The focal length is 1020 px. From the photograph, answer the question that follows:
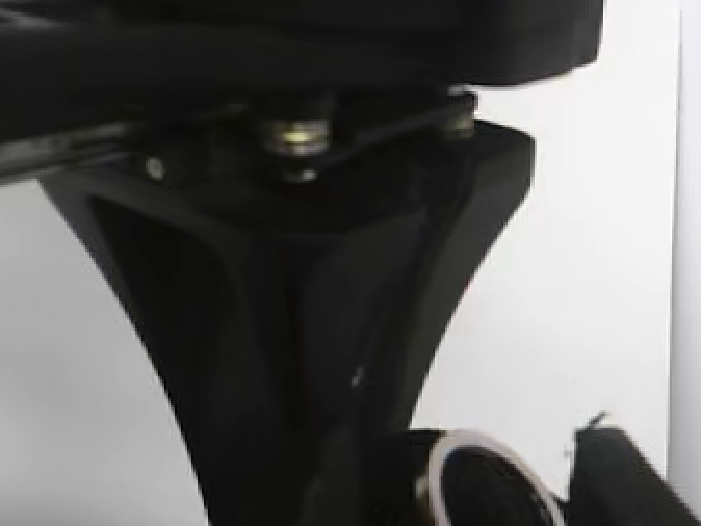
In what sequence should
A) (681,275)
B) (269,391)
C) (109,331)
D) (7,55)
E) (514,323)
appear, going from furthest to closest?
(681,275)
(514,323)
(109,331)
(269,391)
(7,55)

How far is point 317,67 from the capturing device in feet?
0.36

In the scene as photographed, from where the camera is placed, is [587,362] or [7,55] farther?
[587,362]

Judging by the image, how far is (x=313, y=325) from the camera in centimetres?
11.6

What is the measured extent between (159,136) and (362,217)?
2.3 cm

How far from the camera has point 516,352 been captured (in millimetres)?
405

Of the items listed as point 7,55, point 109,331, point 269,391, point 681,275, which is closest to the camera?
point 7,55

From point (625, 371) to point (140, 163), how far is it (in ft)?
1.19

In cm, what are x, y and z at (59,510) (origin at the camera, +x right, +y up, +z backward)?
(-7.6, -6.5, -27.8)

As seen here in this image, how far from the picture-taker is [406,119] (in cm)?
12.0

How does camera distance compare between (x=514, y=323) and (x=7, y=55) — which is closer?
(x=7, y=55)

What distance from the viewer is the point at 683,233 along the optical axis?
1.678 feet

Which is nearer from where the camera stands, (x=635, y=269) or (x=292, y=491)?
(x=292, y=491)

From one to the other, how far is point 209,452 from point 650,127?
1.344ft

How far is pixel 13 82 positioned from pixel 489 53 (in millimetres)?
46

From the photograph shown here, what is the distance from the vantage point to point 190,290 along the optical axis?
13.1 cm

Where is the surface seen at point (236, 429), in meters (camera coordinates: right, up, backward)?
(-0.014, -0.021, -0.133)

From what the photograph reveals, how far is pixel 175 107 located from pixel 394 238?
2.9 centimetres

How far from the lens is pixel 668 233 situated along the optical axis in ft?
1.60

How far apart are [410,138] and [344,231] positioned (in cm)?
1.9

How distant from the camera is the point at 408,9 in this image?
0.354ft

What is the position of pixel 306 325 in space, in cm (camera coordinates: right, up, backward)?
(-0.5, -0.7, -11.6)

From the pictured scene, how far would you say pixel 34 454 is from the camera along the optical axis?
27.9cm
